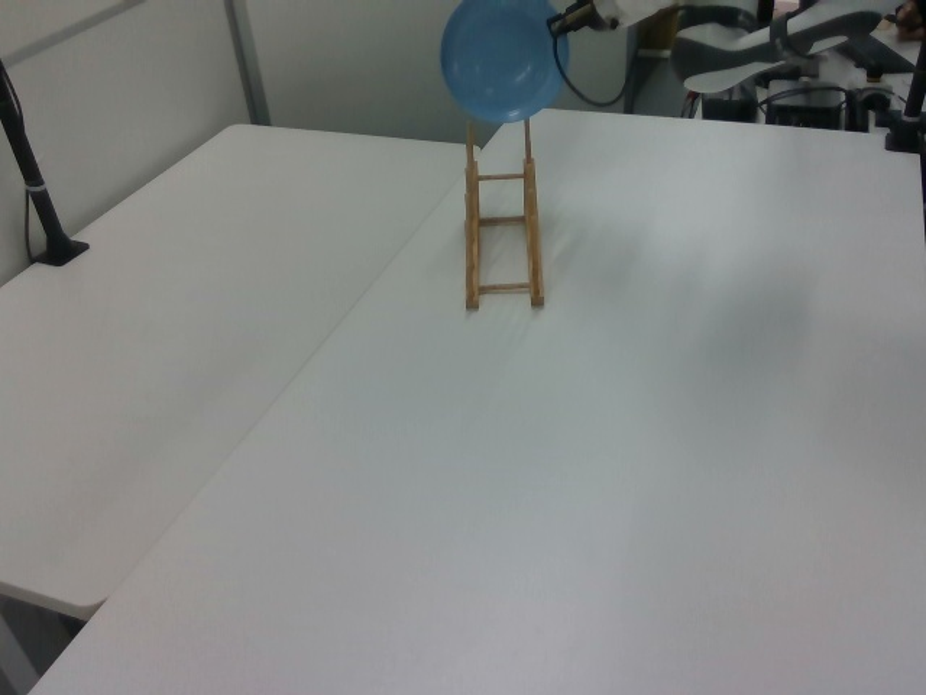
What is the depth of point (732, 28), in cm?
107.7
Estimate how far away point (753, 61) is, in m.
1.058
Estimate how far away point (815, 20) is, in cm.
98.5
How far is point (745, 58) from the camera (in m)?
1.056
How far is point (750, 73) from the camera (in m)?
1.088
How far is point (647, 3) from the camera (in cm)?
108.8
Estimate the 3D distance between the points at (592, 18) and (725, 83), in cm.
21.3
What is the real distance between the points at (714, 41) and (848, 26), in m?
0.161
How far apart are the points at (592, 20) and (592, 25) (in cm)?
1.0
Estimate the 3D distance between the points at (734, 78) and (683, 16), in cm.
10.1
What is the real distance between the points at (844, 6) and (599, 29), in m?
0.353
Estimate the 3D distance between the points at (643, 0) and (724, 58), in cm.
12.3
